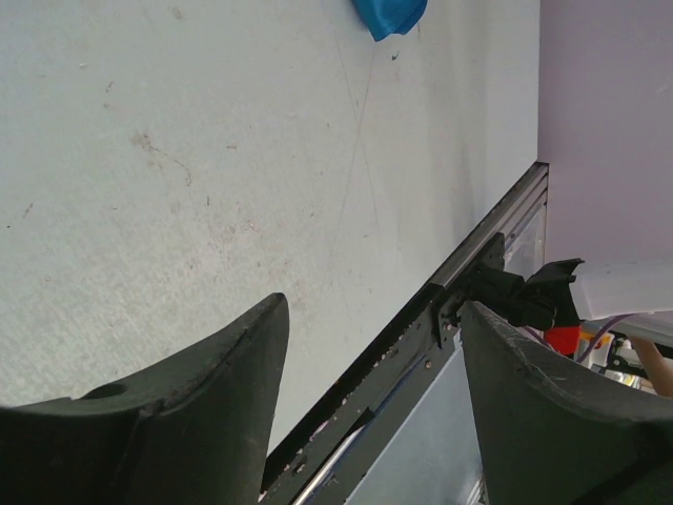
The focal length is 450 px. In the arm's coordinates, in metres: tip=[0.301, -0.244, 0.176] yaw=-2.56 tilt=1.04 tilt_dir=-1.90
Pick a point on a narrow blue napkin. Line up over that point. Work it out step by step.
Narrow blue napkin: at (387, 23)
Where the gripper would land: (129, 230)
Gap right in the image ≈ 0.202 m
Gap up in the image ≈ 0.123 m
Image right, in the arm's axes = (cos(yaw), sin(yaw)) = (cos(-2.56), sin(-2.56)) = (-0.836, -0.549)
Image up, in the arm's axes = (-sin(yaw), cos(yaw)) = (0.549, -0.836)
Move = gap right × image right + gap up × image up = 0.202 × (-0.836, -0.549) + 0.123 × (0.549, -0.836) = (-0.101, -0.214) m
Target = tip + move = (0.301, -0.244) + (-0.101, -0.214) = (0.200, -0.458) m
Length of the move = √((-0.101)² + (-0.214)²) = 0.237 m
Lined up to begin with (within 0.02 m)? 0.237 ≥ 0.02, so no
